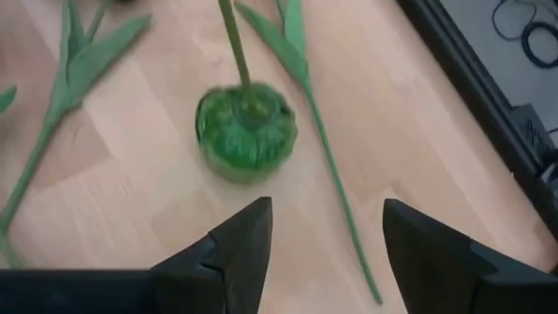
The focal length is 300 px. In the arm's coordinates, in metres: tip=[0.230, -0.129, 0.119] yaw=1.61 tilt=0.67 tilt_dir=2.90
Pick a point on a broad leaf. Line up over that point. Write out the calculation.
Broad leaf: at (92, 61)
Where the gripper would land: (278, 226)
Gap right in the picture ≈ -0.139 m
Gap up in the picture ≈ 0.111 m
Picture right, in the arm's axes = (cos(yaw), sin(yaw)) = (cos(1.61), sin(1.61)) = (-0.039, 0.999)
Picture up, in the arm's axes = (-sin(yaw), cos(yaw)) = (-0.999, -0.039)
Move = gap right × picture right + gap up × picture up = -0.139 × (-0.039, 0.999) + 0.111 × (-0.999, -0.039) = (-0.105, -0.143) m
Target = tip + move = (0.230, -0.129) + (-0.105, -0.143) = (0.125, -0.272) m
Distance to move = √((-0.105)² + (-0.143)²) = 0.177 m
Lined up before the move (within 0.02 m)? 0.177 ≥ 0.02, so no
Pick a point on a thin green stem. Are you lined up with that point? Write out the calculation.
Thin green stem: at (348, 212)
Where the gripper would land: (278, 226)
Gap right in the picture ≈ 0.057 m
Gap up in the picture ≈ 0.012 m
Picture right, in the arm's axes = (cos(yaw), sin(yaw)) = (cos(1.61), sin(1.61)) = (-0.039, 0.999)
Picture up, in the arm's axes = (-sin(yaw), cos(yaw)) = (-0.999, -0.039)
Move = gap right × picture right + gap up × picture up = 0.057 × (-0.039, 0.999) + 0.012 × (-0.999, -0.039) = (-0.014, 0.056) m
Target = tip + move = (0.230, -0.129) + (-0.014, 0.056) = (0.216, -0.073) m
Distance to move = √((-0.014)² + 0.056²) = 0.058 m
Lined up (within 0.02 m)? 0.058 ≥ 0.02, so no
